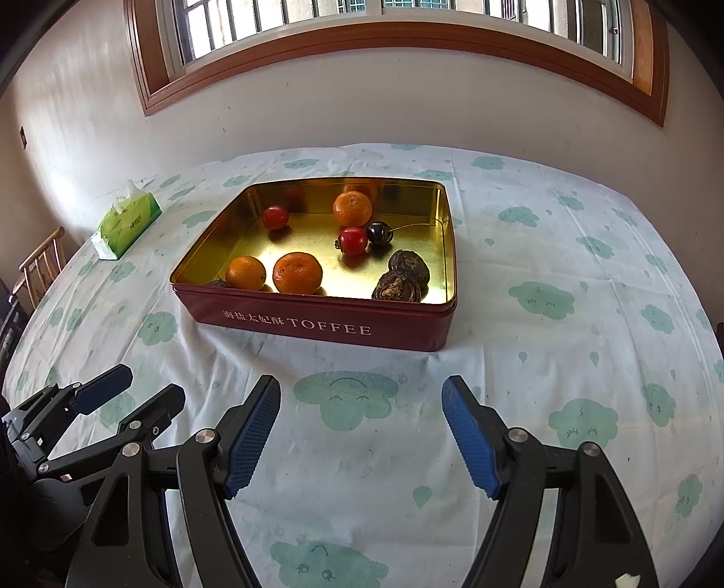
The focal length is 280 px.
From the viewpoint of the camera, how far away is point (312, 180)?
0.974ft

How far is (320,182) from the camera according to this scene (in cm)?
29.8

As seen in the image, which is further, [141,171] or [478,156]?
[141,171]

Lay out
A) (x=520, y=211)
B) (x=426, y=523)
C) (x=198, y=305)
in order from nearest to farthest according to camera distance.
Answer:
1. (x=426, y=523)
2. (x=198, y=305)
3. (x=520, y=211)

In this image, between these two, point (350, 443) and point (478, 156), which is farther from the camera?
point (478, 156)

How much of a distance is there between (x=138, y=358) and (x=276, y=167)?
41.4 centimetres

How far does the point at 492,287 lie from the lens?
23.5cm

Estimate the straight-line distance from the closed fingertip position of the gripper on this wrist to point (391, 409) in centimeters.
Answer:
5.9

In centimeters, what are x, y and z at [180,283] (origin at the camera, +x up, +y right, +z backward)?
(2.0, -15.4, -20.1)

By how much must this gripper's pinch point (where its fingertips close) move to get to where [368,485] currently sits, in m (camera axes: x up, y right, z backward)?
(-0.071, 0.003, -0.014)

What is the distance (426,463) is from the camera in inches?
5.85

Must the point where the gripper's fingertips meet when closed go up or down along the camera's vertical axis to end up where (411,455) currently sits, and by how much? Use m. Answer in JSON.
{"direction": "down", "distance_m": 0.056}

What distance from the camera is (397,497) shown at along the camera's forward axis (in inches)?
5.37

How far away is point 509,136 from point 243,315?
0.660 m

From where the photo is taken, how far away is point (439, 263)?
26.0 centimetres

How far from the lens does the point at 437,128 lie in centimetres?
53.0

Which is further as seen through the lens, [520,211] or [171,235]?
[171,235]

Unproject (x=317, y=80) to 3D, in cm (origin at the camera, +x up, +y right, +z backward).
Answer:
(53.4, -10.3, -49.1)

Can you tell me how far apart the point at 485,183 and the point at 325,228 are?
260mm

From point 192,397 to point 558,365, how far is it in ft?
0.967

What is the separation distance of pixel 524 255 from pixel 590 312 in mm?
96

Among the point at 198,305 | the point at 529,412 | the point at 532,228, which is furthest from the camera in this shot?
the point at 532,228

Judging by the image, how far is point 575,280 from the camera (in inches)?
9.16

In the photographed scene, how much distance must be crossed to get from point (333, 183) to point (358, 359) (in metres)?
0.206

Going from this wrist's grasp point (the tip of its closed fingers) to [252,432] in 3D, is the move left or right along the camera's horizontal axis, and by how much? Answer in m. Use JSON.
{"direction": "left", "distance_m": 0.038}

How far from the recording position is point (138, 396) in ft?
0.607

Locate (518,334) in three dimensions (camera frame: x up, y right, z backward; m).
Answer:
(-0.022, 0.129, -0.201)
